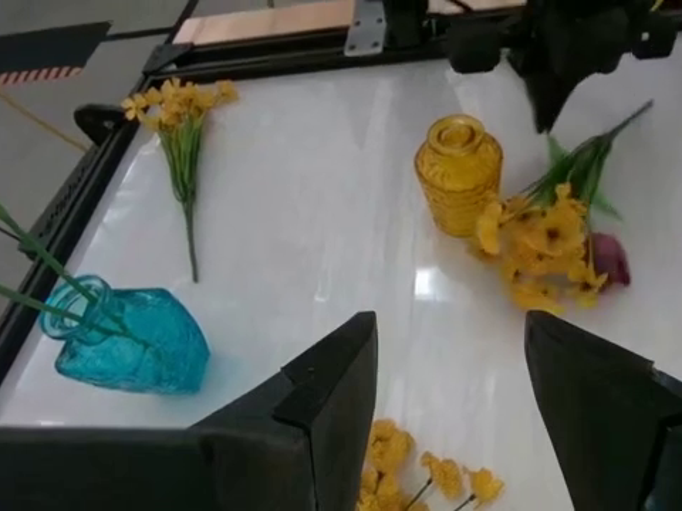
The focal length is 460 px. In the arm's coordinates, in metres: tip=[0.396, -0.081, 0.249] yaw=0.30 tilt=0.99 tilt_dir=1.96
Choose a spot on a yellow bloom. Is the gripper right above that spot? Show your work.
Yellow bloom: pixel (444, 469)
Going straight down, the gripper lands at: (472, 506)
Offset right in the picture ≈ -0.017 m
Offset up in the picture ≈ 0.020 m
Picture right, in the arm's axes = (cos(yaw), sin(yaw)) = (cos(0.30), sin(0.30)) = (0.955, 0.296)
Picture up, in the arm's axes = (-sin(yaw), cos(yaw)) = (-0.296, 0.955)
Move = offset right × picture right + offset up × picture up = -0.017 × (0.955, 0.296) + 0.020 × (-0.296, 0.955) = (-0.022, 0.014) m
Target = tip + move = (0.396, -0.081) + (-0.022, 0.014) = (0.374, -0.067) m
Distance to move = √((-0.022)² + 0.014²) = 0.026 m
Lined up (within 0.02 m)? 0.026 ≥ 0.02, so no
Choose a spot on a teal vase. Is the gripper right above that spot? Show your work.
Teal vase: pixel (135, 349)
Going straight down, the gripper lands at: (472, 506)
Offset right in the picture ≈ -0.225 m
Offset up in the picture ≈ 0.089 m
Picture right, in the arm's axes = (cos(yaw), sin(yaw)) = (cos(0.30), sin(0.30)) = (0.955, 0.296)
Picture up, in the arm's axes = (-sin(yaw), cos(yaw)) = (-0.296, 0.955)
Move = offset right × picture right + offset up × picture up = -0.225 × (0.955, 0.296) + 0.089 × (-0.296, 0.955) = (-0.241, 0.018) m
Target = tip + move = (0.396, -0.081) + (-0.241, 0.018) = (0.155, -0.063) m
Distance to move = √((-0.241)² + 0.018²) = 0.242 m
Lined up (within 0.02 m)? 0.242 ≥ 0.02, so no
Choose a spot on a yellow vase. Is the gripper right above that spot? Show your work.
Yellow vase: pixel (459, 154)
Going straight down, the gripper lands at: (472, 506)
Offset right in the picture ≈ 0.011 m (as if seen from straight overhead; perspective puts the point's pixel left of the landing spot)
Offset up in the picture ≈ 0.224 m
Picture right, in the arm's axes = (cos(yaw), sin(yaw)) = (cos(0.30), sin(0.30)) = (0.955, 0.296)
Picture up, in the arm's axes = (-sin(yaw), cos(yaw)) = (-0.296, 0.955)
Move = offset right × picture right + offset up × picture up = 0.011 × (0.955, 0.296) + 0.224 × (-0.296, 0.955) = (-0.056, 0.217) m
Target = tip + move = (0.396, -0.081) + (-0.056, 0.217) = (0.340, 0.136) m
Distance to move = √((-0.056)² + 0.217²) = 0.224 m
Lined up (within 0.02 m)? 0.224 ≥ 0.02, so no
